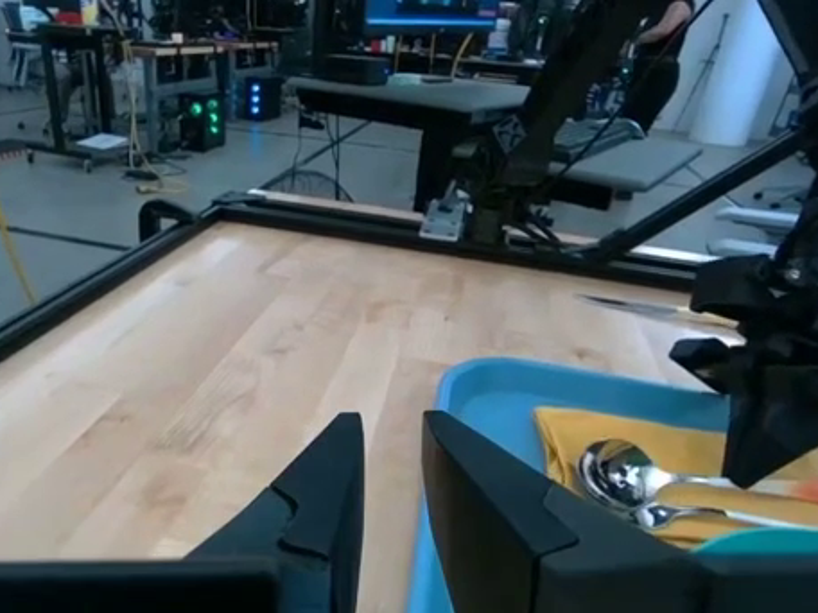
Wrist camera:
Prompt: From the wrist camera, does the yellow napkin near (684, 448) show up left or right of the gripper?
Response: right

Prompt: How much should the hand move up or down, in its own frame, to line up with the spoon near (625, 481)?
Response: down 0.164 meters

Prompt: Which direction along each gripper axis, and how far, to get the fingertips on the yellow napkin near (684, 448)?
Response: right 0.244 meters, down 0.170 meters, forward 0.269 meters

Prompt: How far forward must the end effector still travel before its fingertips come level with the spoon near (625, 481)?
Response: 0.221 meters

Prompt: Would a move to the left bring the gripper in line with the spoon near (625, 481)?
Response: no

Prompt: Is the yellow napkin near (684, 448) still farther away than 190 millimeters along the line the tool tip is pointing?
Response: yes

